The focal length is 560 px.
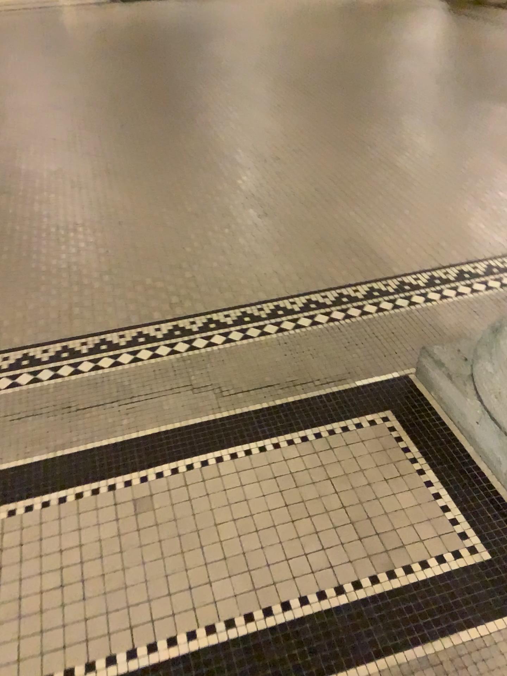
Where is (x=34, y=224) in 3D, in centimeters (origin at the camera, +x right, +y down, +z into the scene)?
(-102, -50, 263)

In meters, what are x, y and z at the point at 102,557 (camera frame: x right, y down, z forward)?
(-0.34, 0.51, 1.27)

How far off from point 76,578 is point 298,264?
4.65 feet

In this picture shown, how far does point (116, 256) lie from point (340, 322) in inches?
39.9

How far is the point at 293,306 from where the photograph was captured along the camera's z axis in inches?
78.9

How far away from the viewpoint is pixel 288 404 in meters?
1.64

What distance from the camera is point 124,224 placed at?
2.58m

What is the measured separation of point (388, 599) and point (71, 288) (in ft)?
5.21

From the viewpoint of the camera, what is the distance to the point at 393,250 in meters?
2.34

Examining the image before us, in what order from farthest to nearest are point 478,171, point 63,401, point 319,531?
point 478,171 → point 63,401 → point 319,531

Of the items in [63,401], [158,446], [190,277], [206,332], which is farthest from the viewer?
[190,277]

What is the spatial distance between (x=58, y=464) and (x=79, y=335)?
577 mm

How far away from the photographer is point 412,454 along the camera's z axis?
4.80 ft

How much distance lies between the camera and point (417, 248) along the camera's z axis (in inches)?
93.3

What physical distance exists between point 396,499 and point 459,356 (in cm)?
46

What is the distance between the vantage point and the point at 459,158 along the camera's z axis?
312 centimetres

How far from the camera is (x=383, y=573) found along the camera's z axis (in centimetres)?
121

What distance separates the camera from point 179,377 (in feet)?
5.70

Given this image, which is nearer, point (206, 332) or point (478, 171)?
point (206, 332)

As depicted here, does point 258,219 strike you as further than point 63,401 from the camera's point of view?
Yes

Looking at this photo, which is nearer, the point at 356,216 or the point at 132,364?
the point at 132,364

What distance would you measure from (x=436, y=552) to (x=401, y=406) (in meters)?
0.46

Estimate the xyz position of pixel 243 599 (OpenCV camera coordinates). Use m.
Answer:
(-0.02, 0.56, 1.18)
